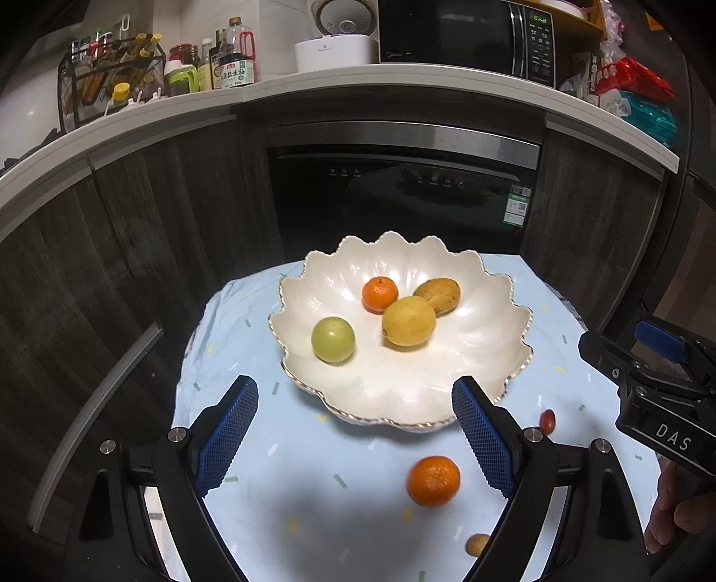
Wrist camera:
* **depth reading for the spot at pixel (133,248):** 0.353 metres.
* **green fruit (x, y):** (332,339)
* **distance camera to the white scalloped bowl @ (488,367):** 0.268 metres.
